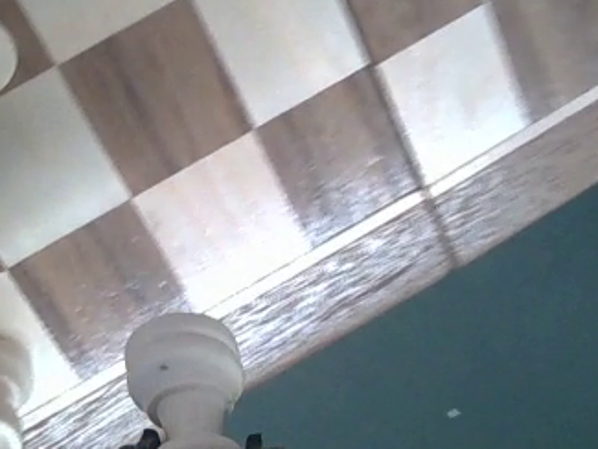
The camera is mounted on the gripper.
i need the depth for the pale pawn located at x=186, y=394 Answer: around 0.099 m
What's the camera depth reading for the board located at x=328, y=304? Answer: around 0.169 m
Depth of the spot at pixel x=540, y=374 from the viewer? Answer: around 0.228 m
